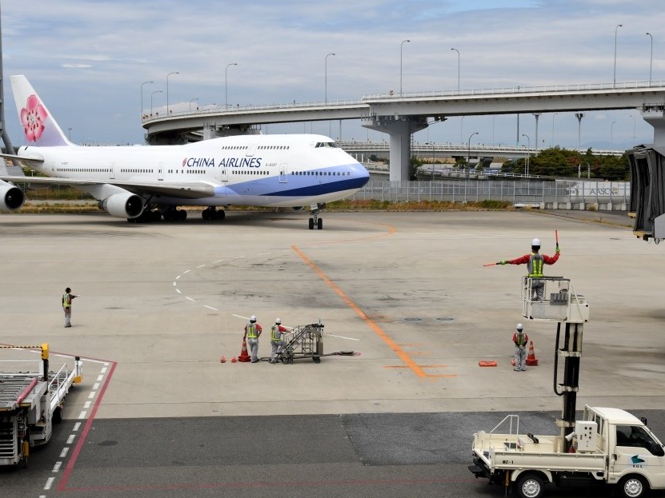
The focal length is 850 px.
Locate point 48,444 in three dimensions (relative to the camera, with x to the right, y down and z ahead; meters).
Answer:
(-5.96, 4.10, 17.63)

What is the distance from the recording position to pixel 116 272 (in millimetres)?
42178

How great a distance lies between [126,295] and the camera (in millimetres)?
35710

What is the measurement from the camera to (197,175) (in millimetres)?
68137

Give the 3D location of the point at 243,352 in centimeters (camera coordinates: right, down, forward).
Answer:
(-264, 309, 2513)

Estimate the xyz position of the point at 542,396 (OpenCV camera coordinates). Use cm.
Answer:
(533, 373, 2169)

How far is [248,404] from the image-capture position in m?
20.8

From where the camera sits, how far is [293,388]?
22.2 m

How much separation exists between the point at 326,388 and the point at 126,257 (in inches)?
1100

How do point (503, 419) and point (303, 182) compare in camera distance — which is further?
point (303, 182)

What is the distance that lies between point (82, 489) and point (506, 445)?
778 centimetres

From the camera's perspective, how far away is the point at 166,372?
23460 mm

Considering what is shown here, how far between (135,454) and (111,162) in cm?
5951

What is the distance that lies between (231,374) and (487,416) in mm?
7310

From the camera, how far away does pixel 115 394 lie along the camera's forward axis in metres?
21.4

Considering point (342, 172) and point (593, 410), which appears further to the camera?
point (342, 172)

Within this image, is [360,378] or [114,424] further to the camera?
[360,378]

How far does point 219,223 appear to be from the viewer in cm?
6992

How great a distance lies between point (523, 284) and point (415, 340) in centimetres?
1040

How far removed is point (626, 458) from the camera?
49.7 feet

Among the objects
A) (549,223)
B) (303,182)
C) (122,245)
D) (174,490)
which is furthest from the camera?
(549,223)

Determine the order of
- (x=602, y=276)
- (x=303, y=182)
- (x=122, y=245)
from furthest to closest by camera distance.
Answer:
1. (x=303, y=182)
2. (x=122, y=245)
3. (x=602, y=276)

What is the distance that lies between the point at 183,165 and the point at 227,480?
55.1 m
